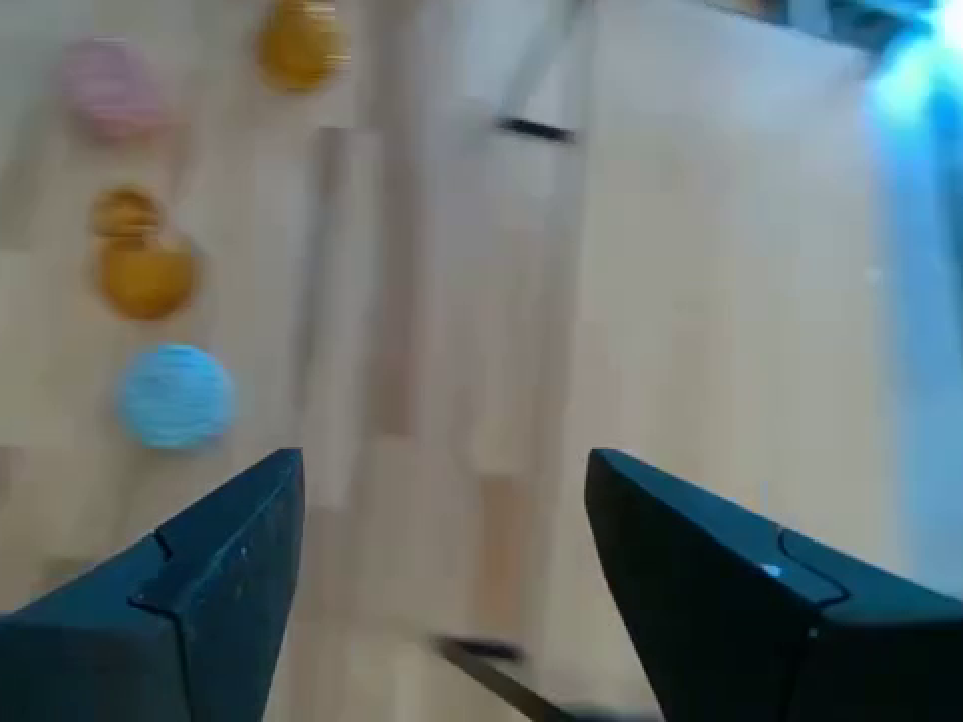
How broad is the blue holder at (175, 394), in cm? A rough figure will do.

7 cm

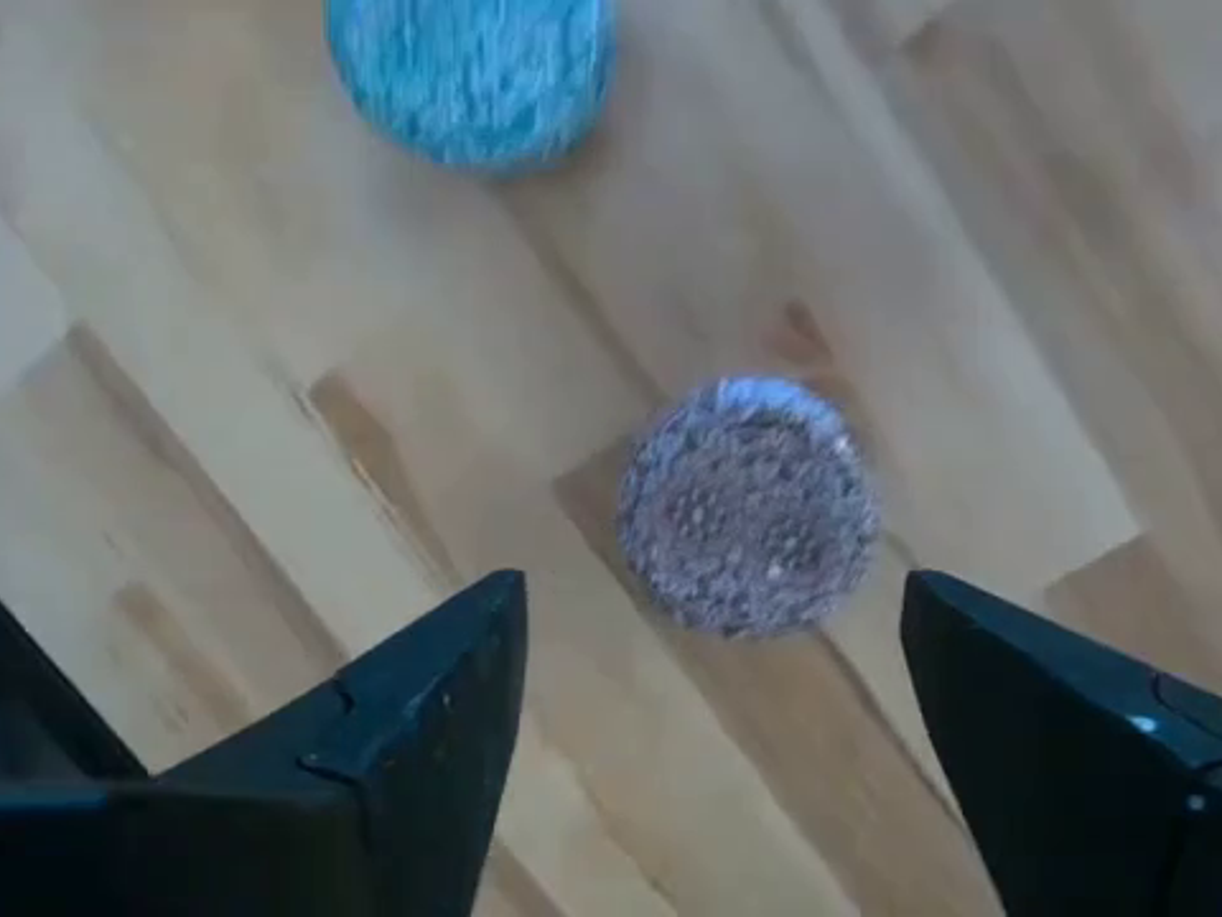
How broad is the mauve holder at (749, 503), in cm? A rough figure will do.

6 cm

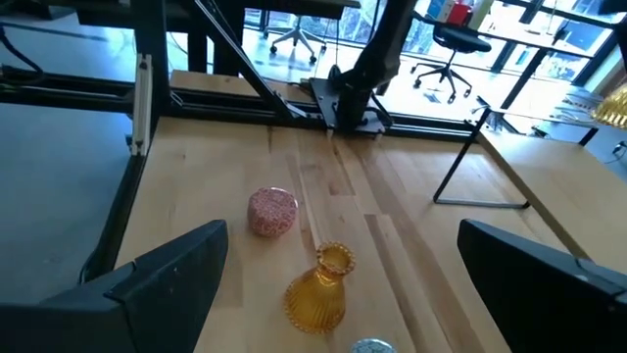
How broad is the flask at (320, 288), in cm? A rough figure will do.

6 cm

